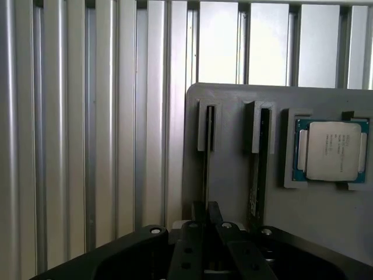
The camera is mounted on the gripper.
From the viewpoint of this photo, the spot at pixel (321, 62) is eighteen centimetres away.
In this image, the depth of the grey holder @ (230, 176) is roughly eighteen centimetres.
The ram @ (207, 146) is at a depth of fifteen centimetres.
From the lens, the slatted worktop @ (88, 146) is about eighteen centimetres away.
Looking at the spot at pixel (231, 166) and the spot at pixel (210, 111), the one further back is the spot at pixel (231, 166).
